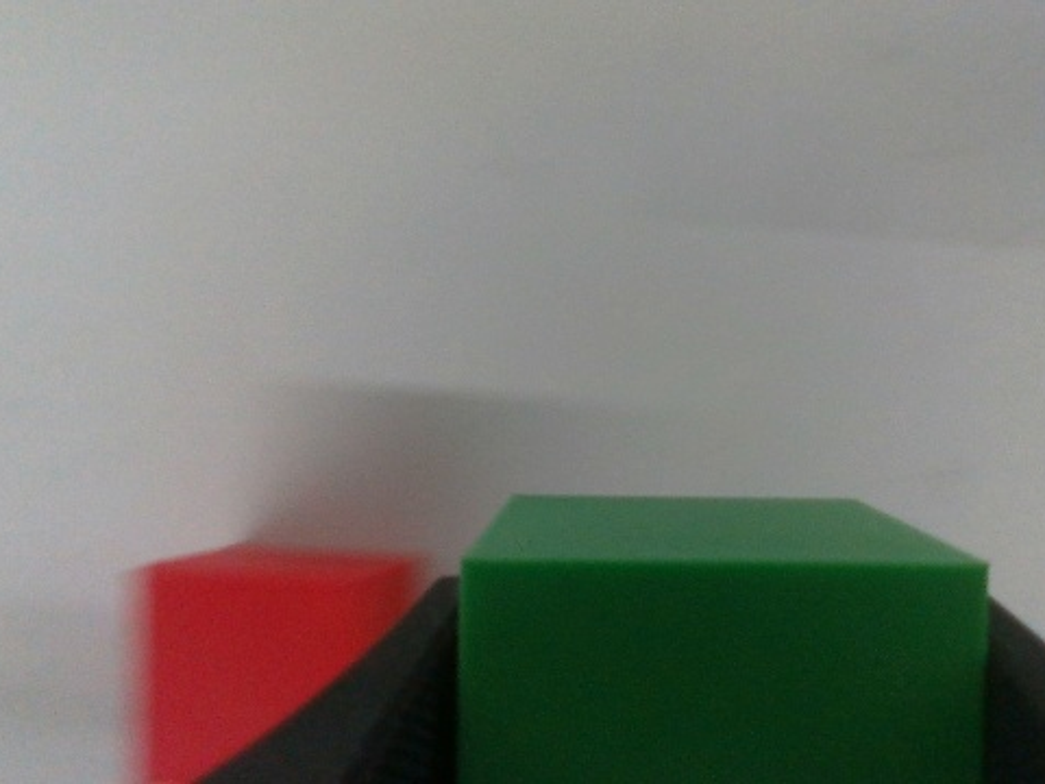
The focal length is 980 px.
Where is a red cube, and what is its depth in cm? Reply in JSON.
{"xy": [262, 619], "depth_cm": 21.1}
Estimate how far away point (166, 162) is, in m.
0.275
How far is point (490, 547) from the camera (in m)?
0.102
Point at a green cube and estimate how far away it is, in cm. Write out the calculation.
Location: (726, 641)
Endpoints: (460, 640), (985, 640)
Apparent span = 985 - 460 = 525 px
Physical span: about 5.2 cm
Depth = focal length * physical span / apparent span = 980 * 5.2 / 525 = 9.7 cm
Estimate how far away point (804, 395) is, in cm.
26.6
